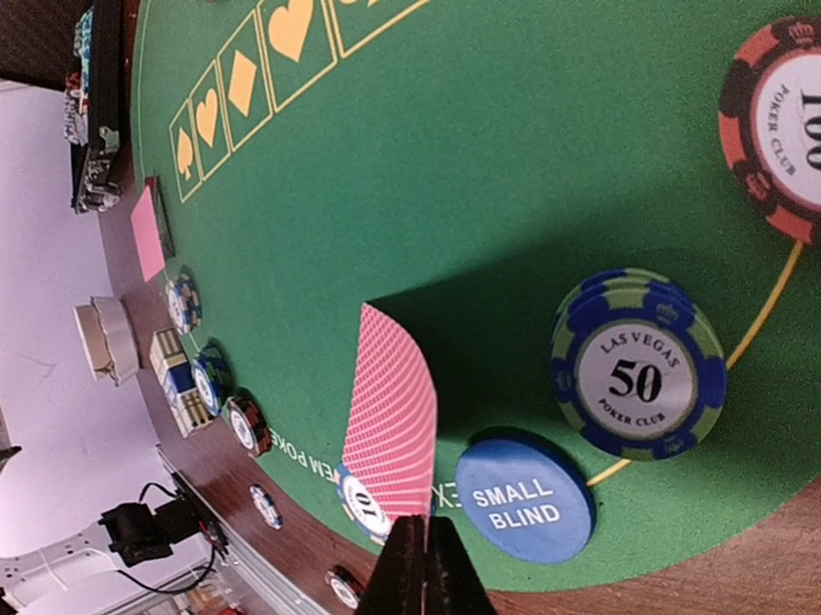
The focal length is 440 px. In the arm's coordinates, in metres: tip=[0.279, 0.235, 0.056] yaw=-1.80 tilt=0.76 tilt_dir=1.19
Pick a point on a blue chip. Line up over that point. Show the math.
Blue chip: at (522, 496)
Spot straight below the gripper: (513, 463)
Error right in the image ≈ 0.005 m
Error up in the image ≈ -0.011 m
Image right, in the arm's axes = (cos(yaw), sin(yaw)) = (cos(-1.80), sin(-1.80)) = (-0.227, -0.974)
Image up, in the arm's axes = (-sin(yaw), cos(yaw)) = (0.974, -0.227)
Move = error right × image right + error up × image up = 0.005 × (-0.227, -0.974) + (-0.011) × (0.974, -0.227) = (-0.012, -0.002) m
Target = tip + move = (0.279, 0.235) + (-0.012, -0.002) = (0.267, 0.233) m
Length of the move = √((-0.012)² + (-0.002)²) = 0.012 m
Lined up already (within 0.02 m)? 0.012 < 0.02, so yes
